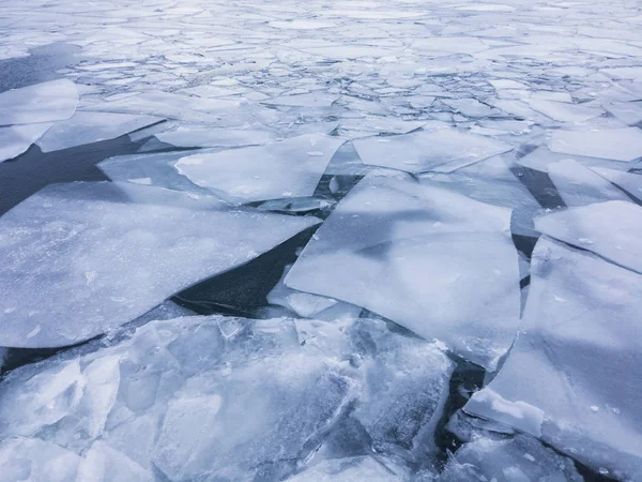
When the broken ice debris seen at [421, 264] and the point at [448, 397] are compared by camera distance, the farther is the broken ice debris seen at [421, 264].
The point at [26, 257] lies at roughly 3.20 metres from the camera.
Looking through the camera, the point at [294, 258] is about 3.24 metres away.
In camera coordinates, the point at [439, 409] has a depth of 2.40 metres.
